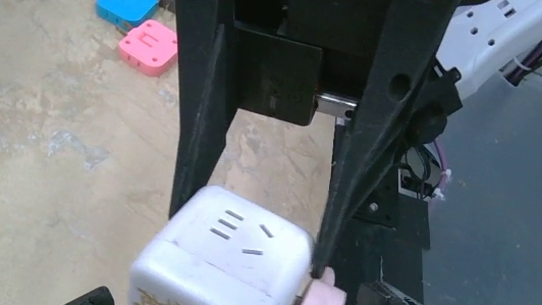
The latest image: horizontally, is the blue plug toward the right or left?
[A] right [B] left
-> B
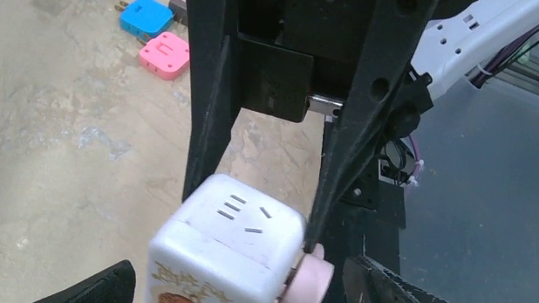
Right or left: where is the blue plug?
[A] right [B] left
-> B
